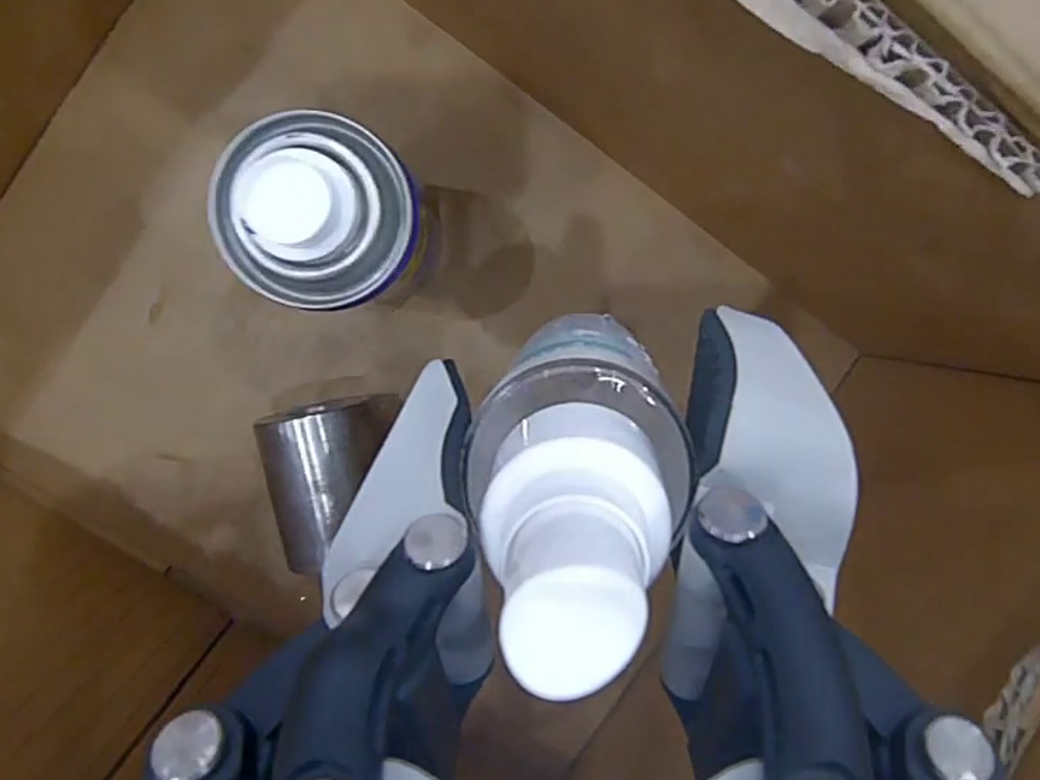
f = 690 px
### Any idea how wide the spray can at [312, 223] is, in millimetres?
~45 mm

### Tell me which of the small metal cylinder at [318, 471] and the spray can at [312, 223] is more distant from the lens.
the small metal cylinder

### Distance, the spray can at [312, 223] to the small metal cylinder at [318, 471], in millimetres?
~107 mm

